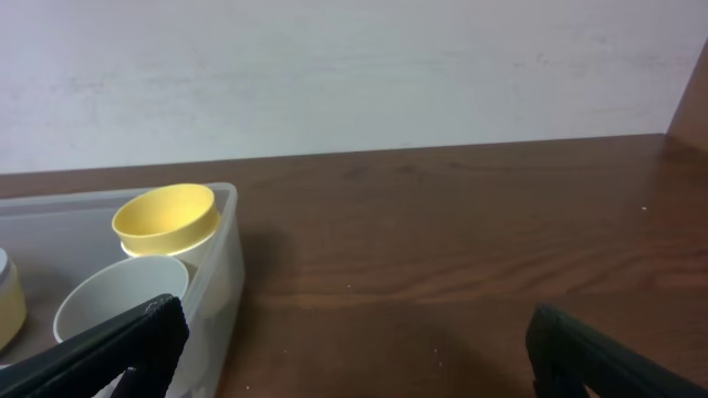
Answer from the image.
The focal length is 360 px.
fingertips—the white cup at (x=138, y=278) distance?
A: 5.8 inches
B: 8.6 inches
B
fingertips—the yellow cup at (x=166, y=220) distance?
A: 4.7 inches
B: 10.4 inches
B
